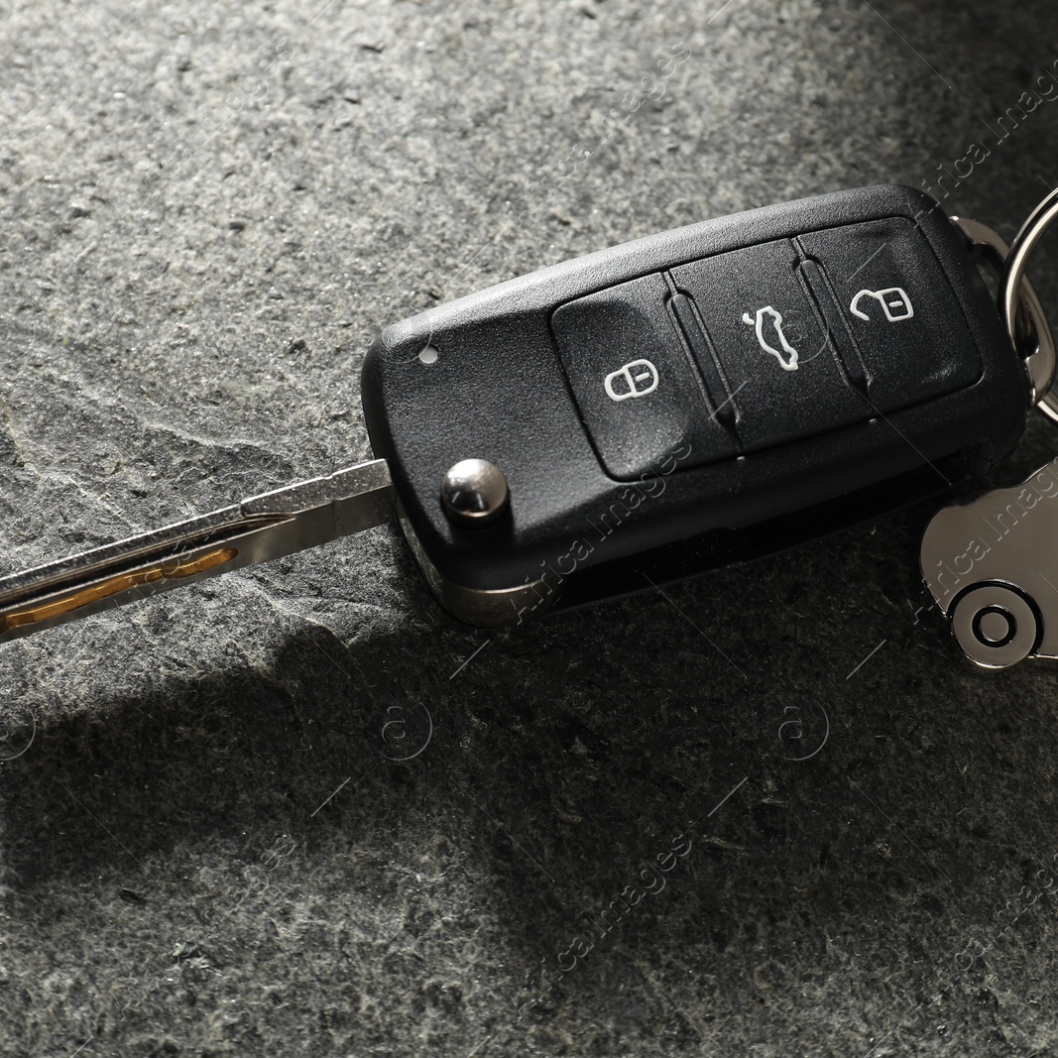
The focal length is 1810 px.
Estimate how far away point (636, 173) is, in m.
0.229
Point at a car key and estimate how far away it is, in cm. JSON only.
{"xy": [628, 415], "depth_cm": 18.7}
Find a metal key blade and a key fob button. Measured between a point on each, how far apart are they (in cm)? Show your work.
Metal key blade: at (183, 552), depth ≈ 18.3 cm
Key fob button: at (770, 344), depth ≈ 19.0 cm
Offset in the image plane ≈ 6.4 cm
Depth offset = 19.0 - 18.3 = 0.7 cm
Total distance = sqrt(offset in the image plane^2 + depth offset^2) = sqrt(6.4^2 + 0.7^2) = 6.4 cm
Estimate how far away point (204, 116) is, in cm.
22.8
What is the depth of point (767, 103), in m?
0.237
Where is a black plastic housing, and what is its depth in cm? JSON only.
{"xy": [681, 505], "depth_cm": 18.4}
